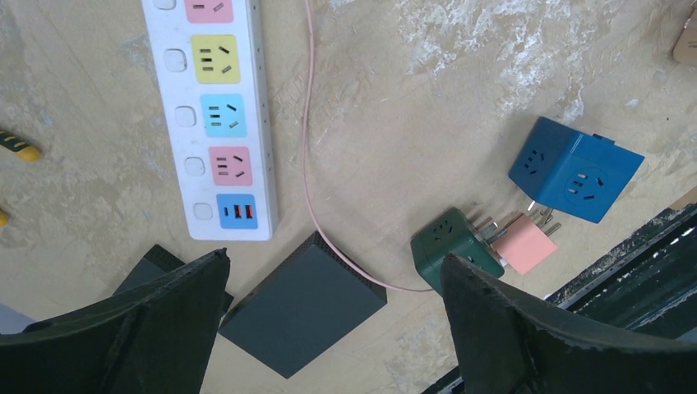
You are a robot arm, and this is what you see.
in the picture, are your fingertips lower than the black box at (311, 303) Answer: no
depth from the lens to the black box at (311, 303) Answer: approx. 14.1 inches
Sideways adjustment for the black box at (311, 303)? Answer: left 1.4 inches
